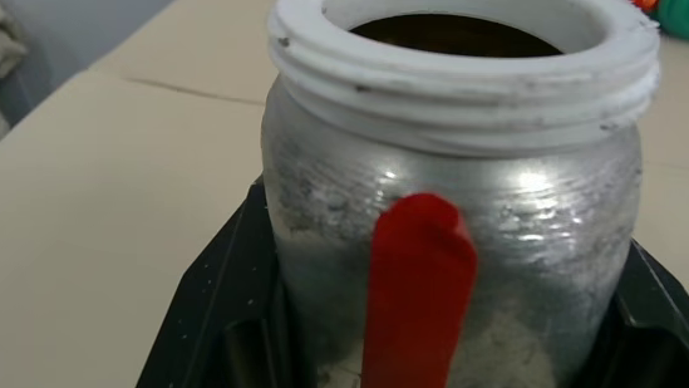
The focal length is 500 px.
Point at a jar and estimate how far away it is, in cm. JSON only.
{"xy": [526, 143], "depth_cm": 5.2}
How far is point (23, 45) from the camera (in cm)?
71.9
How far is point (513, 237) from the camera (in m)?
0.053
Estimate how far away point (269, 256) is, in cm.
6.6
